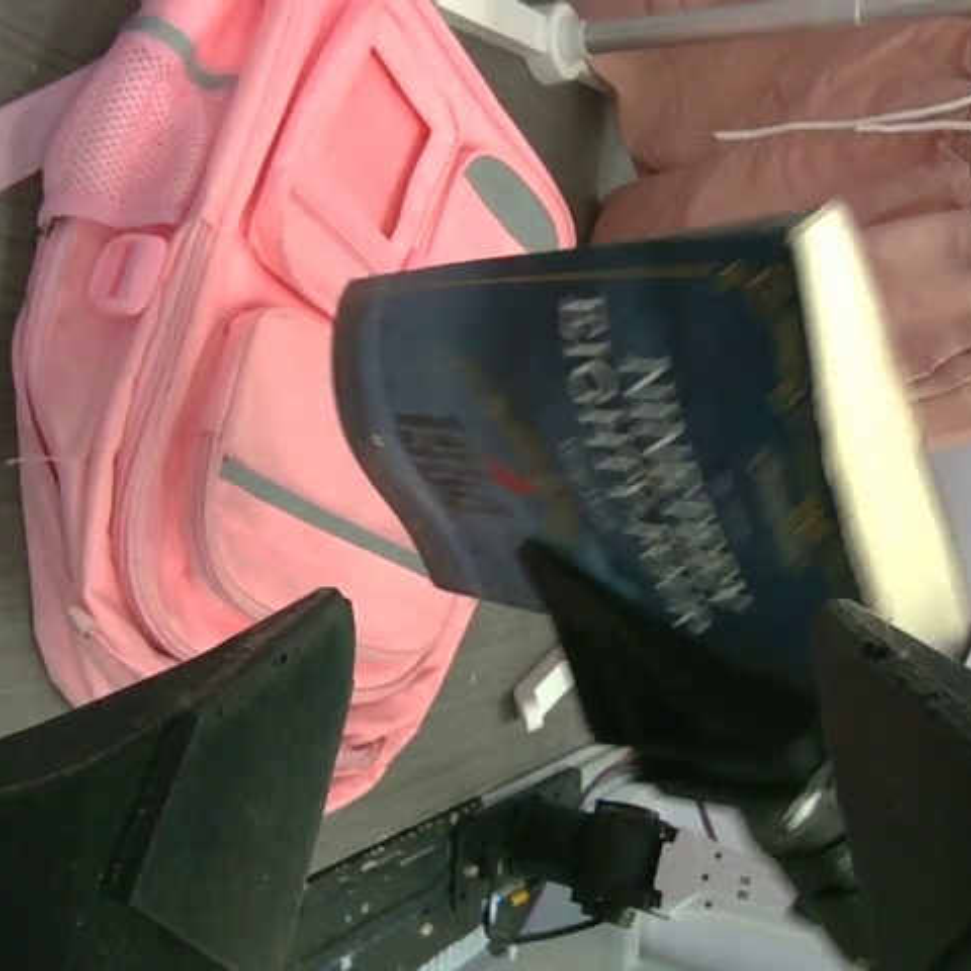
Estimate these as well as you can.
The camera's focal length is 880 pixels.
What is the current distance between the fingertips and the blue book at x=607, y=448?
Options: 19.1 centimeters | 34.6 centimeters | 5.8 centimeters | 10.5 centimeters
10.5 centimeters
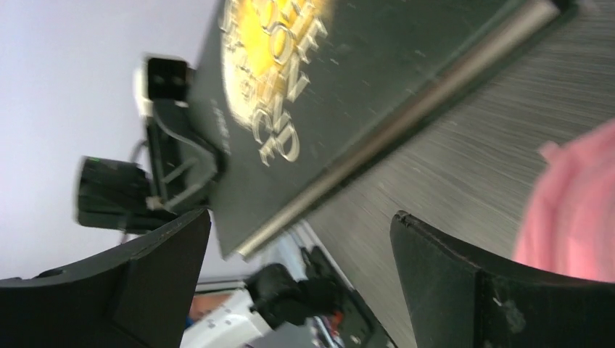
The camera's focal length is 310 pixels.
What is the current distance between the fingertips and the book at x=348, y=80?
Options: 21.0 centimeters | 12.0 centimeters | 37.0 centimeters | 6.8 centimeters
6.8 centimeters
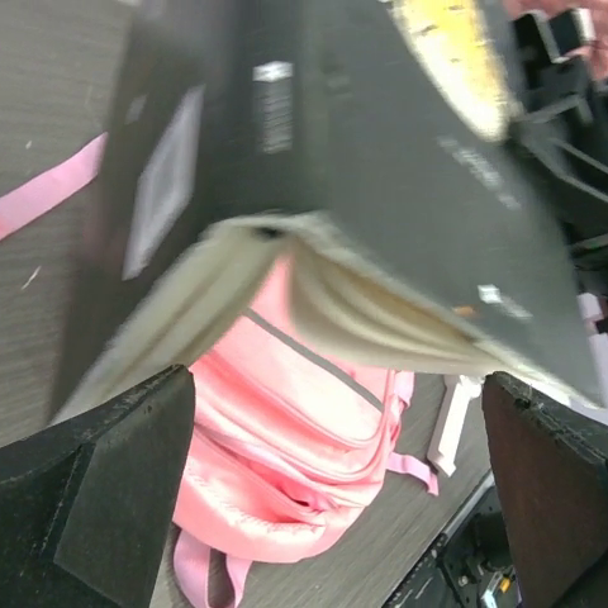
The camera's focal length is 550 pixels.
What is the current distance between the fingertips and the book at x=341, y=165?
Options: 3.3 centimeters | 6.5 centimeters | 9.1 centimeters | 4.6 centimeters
6.5 centimeters
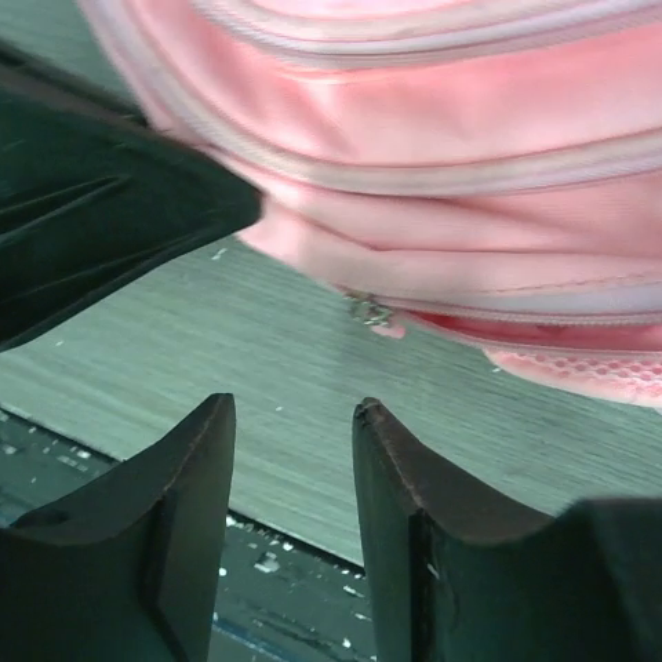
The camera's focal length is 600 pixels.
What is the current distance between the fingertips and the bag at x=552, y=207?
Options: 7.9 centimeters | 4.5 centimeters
7.9 centimeters
